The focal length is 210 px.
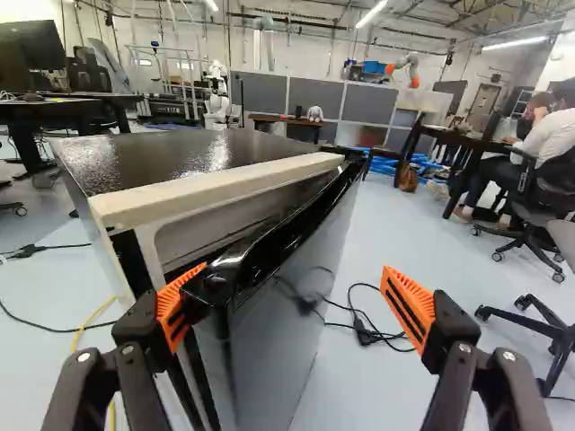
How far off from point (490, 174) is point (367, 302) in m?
1.68

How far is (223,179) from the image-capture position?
0.28m

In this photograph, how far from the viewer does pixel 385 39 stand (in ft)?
20.10

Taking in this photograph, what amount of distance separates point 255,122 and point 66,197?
7.289 feet

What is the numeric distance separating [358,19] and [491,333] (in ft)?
26.36

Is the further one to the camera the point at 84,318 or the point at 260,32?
the point at 260,32

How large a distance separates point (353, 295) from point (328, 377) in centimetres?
47.4

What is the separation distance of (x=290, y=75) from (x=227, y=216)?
128.77 inches

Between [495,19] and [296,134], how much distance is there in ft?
21.98

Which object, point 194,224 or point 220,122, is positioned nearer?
point 194,224

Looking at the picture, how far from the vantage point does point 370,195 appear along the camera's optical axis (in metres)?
2.63

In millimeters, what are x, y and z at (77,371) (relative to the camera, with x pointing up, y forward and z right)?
(-65, 92, -98)

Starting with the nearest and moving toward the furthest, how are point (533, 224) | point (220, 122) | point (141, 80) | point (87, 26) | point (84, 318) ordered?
point (84, 318) → point (533, 224) → point (220, 122) → point (87, 26) → point (141, 80)

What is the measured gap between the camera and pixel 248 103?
117.67 inches

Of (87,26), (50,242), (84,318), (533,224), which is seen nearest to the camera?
(84,318)

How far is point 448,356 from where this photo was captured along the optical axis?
10.1 centimetres

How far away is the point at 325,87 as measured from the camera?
10.229 ft

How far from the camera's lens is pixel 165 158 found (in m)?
0.33

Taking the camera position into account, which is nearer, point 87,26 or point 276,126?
point 276,126

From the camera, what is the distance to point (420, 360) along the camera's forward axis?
923mm

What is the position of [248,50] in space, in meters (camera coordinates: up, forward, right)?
(4.879, 5.899, -1.331)

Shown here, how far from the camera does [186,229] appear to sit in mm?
334

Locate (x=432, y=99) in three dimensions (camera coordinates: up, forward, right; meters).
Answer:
(2.023, 3.383, 2.181)
